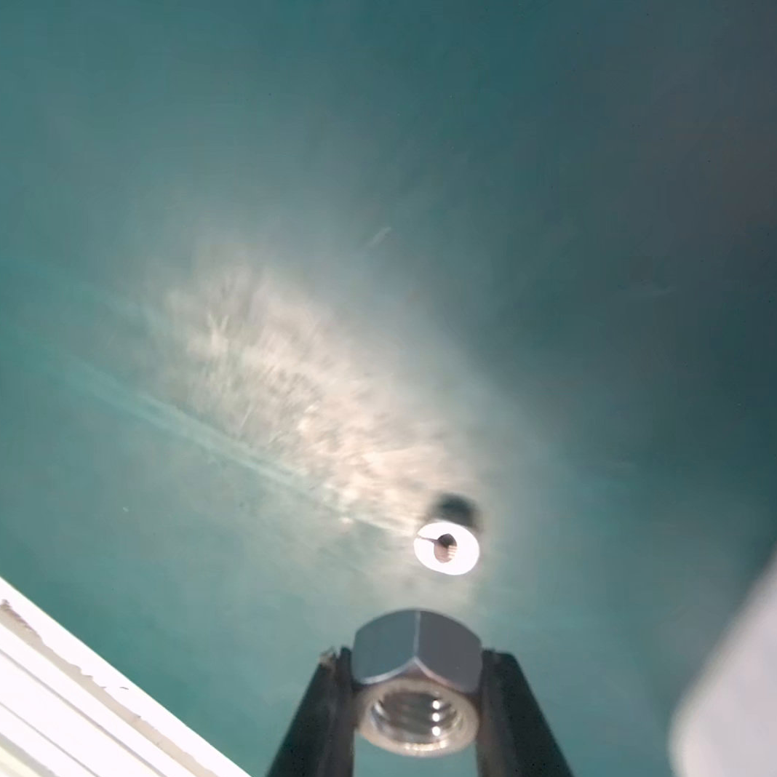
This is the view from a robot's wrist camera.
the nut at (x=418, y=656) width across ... 0.022 m.
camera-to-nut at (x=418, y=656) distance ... 0.085 m.
